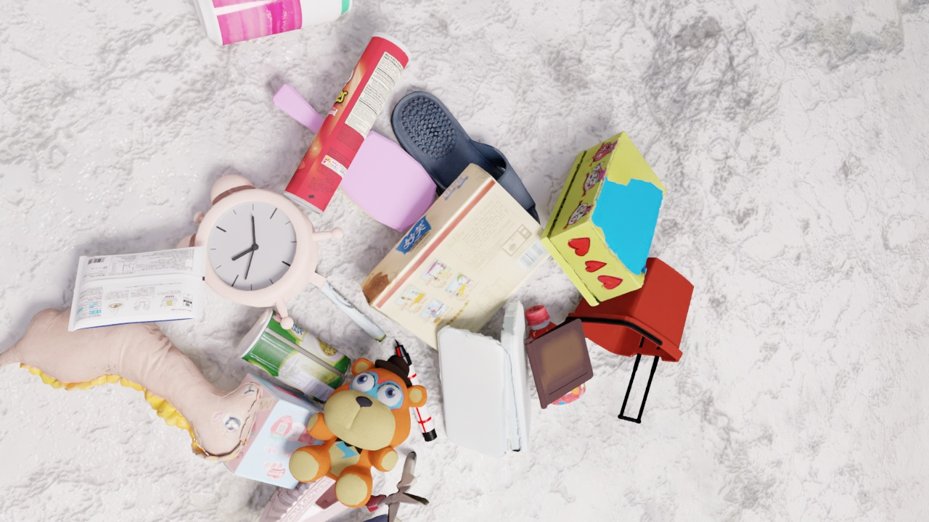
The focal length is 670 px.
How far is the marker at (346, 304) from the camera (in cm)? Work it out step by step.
Opposite edges: (312, 275), (384, 340)
Real span parallel to the image plane ≈ 12.2 cm
Span in the image = √((384 − 312)² + (340 − 275)²) = 97 px
Distance = focal length × real span ÷ span in the image = 670 × 12.2 ÷ 97 = 84.3 cm
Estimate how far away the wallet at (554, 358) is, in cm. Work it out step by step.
Opposite edges: (579, 319), (542, 408)
Real span parallel to the image plane ≈ 12.7 cm
Span in the image = √((579 − 542)² + (408 − 319)²) = 96 px
Distance = focal length × real span ÷ span in the image = 670 × 12.7 ÷ 96 = 88.6 cm
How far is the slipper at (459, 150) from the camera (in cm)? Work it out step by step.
Opposite edges: (397, 102), (539, 223)
Real span parallel to the image plane ≈ 24.1 cm
Span in the image = √((539 − 397)² + (223 − 102)²) = 187 px
Distance = focal length × real span ÷ span in the image = 670 × 24.1 ÷ 187 = 86.3 cm
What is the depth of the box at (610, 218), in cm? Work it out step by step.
Opposite edges: (570, 169), (646, 276)
Real span parallel to the image plane ≈ 17.1 cm
Span in the image = √((646 − 570)² + (276 − 169)²) = 131 px
Distance = focal length × real span ÷ span in the image = 670 × 17.1 ÷ 131 = 87.5 cm
